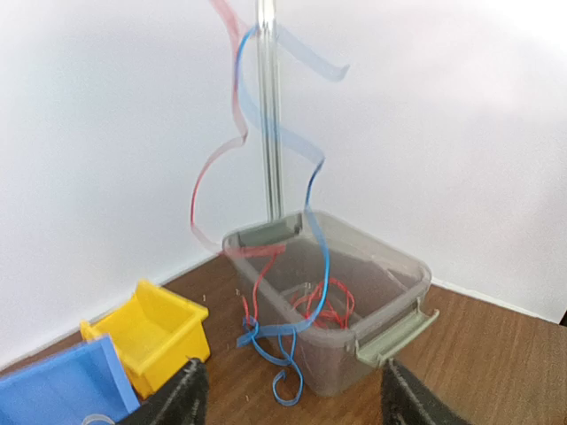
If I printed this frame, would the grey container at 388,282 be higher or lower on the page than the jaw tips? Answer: higher
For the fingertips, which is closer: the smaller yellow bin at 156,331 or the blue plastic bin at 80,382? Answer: the blue plastic bin
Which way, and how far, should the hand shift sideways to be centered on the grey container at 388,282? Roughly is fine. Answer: right: 12 centimeters
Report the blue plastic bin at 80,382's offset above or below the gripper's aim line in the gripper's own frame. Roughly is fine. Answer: down: 16 centimeters
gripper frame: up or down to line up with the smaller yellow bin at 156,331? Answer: down
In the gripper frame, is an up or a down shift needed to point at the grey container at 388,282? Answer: down
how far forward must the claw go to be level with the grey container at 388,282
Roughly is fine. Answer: 24 centimeters
